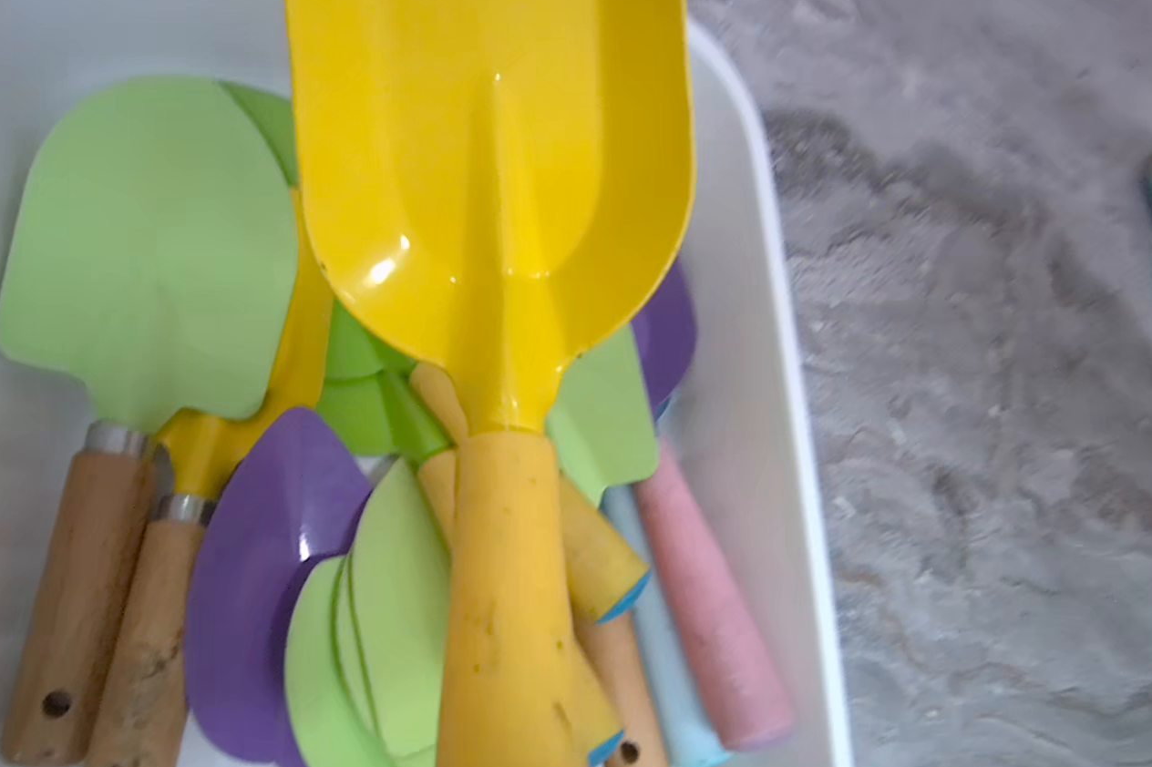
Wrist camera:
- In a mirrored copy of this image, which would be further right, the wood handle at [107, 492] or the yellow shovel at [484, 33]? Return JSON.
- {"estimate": "the wood handle"}
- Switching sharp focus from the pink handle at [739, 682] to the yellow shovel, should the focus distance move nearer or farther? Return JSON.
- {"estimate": "nearer"}
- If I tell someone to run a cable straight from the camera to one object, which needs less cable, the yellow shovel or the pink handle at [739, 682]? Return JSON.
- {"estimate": "the yellow shovel"}
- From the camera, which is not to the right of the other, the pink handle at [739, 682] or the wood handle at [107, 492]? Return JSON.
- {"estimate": "the wood handle"}
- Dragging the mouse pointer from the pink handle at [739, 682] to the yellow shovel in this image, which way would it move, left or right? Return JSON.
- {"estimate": "left"}
